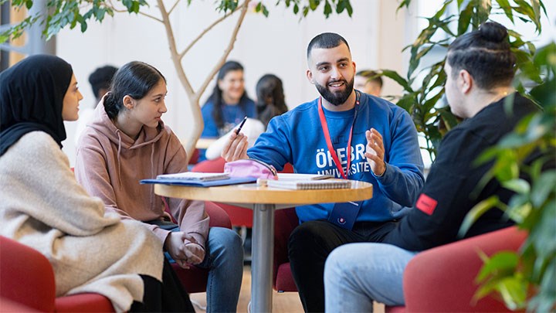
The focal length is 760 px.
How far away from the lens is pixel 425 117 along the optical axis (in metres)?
3.81

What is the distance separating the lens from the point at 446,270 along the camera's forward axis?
78.0 inches

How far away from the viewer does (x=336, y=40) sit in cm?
306

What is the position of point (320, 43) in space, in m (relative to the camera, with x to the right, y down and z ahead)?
(0.17, -0.46, 3.08)

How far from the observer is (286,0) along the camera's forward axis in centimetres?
381

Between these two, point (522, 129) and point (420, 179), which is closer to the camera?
point (522, 129)

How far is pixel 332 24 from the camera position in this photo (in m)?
7.62

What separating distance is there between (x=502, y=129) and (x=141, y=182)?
1162 mm

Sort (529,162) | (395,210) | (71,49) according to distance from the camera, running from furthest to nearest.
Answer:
(71,49), (395,210), (529,162)

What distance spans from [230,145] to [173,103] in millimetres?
4643

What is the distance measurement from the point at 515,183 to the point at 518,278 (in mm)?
195

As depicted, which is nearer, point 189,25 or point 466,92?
point 466,92

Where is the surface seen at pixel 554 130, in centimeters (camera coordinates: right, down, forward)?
(54, -5, 146)

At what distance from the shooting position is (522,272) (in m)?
1.53

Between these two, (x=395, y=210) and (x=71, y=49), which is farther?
(x=71, y=49)

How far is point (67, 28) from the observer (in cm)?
684

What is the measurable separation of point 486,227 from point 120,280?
3.55ft

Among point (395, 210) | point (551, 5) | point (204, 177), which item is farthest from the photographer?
point (551, 5)

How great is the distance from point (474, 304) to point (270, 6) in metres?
5.86

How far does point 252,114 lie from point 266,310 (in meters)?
3.72

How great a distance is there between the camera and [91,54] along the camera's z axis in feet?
23.1

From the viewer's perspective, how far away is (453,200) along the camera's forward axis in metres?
2.08

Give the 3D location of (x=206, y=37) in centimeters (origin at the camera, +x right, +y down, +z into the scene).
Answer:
(-71, -118, 752)
